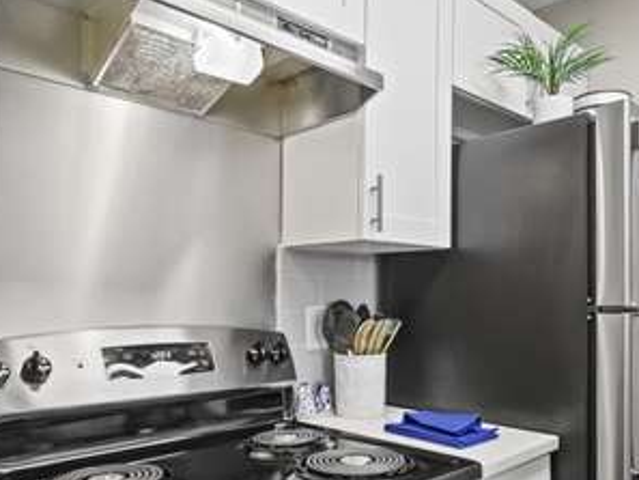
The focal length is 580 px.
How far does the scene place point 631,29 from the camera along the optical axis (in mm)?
2401

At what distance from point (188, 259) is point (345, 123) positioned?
1.89 feet

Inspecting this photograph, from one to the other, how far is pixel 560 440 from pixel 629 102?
35.4 inches

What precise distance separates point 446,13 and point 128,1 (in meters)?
1.05

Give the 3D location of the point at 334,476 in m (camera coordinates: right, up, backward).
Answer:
(0.03, -0.48, -1.13)

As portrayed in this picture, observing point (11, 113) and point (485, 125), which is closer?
point (11, 113)

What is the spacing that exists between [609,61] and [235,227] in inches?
68.4

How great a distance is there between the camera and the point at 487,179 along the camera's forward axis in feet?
5.87

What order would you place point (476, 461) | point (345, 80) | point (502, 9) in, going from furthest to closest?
point (502, 9)
point (345, 80)
point (476, 461)

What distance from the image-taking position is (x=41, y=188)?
137 cm

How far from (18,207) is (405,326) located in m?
1.21

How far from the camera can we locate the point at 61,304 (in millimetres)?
1363

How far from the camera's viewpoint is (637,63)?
2.37 meters

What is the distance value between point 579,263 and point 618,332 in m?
0.20

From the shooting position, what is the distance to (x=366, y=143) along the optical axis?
162cm

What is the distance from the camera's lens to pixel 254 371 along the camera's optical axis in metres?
1.63

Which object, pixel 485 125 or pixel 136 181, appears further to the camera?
pixel 485 125

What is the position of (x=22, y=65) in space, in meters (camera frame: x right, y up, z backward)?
(-0.65, 0.37, -1.36)

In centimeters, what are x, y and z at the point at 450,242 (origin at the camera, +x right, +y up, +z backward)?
(42, -2, -185)

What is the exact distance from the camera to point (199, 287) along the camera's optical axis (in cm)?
161

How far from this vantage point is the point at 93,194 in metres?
1.44

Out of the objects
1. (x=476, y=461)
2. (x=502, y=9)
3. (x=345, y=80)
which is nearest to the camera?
(x=476, y=461)

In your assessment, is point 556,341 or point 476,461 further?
point 556,341
